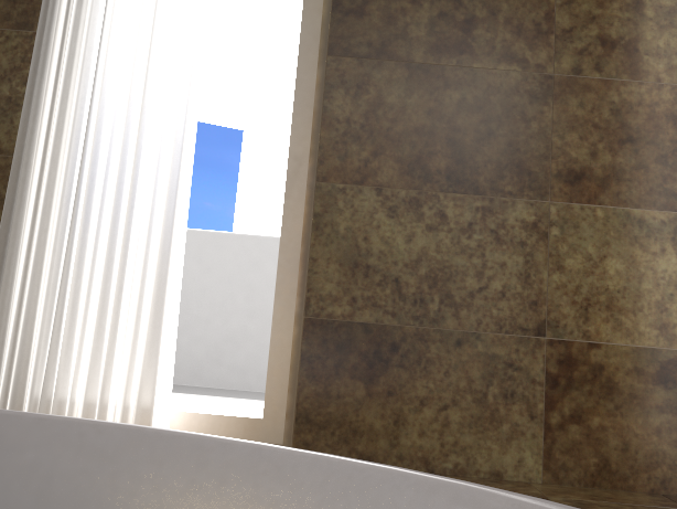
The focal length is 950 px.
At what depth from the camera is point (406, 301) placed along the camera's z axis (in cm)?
258

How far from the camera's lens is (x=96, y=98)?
2595 mm

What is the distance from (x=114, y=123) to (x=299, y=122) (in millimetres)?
519

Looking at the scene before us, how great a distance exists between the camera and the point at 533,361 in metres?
2.57

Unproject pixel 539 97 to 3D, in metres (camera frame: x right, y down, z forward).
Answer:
(0.56, -0.43, 2.62)

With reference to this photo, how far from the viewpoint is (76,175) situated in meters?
2.58

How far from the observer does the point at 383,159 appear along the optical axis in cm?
260

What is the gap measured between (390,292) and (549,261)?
1.42 feet

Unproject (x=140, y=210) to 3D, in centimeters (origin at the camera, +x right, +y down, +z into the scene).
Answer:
(-53, -12, 256)

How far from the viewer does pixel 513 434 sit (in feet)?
8.39

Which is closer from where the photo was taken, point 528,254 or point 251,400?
point 528,254

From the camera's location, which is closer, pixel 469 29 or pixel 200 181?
pixel 469 29

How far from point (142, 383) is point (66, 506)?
1.38 metres

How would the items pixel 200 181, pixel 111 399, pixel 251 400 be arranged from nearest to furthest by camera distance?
1. pixel 111 399
2. pixel 251 400
3. pixel 200 181

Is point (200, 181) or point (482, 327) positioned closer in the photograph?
point (482, 327)

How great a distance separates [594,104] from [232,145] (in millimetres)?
16589

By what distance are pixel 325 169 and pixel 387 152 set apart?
175 millimetres

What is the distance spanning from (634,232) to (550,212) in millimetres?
228

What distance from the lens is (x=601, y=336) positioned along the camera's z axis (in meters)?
2.58

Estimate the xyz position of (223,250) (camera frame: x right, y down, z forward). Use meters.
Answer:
(-0.62, -0.03, 5.16)

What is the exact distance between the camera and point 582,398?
8.41ft

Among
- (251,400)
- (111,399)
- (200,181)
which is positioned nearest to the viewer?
(111,399)

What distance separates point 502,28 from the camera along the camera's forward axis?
2.63 metres
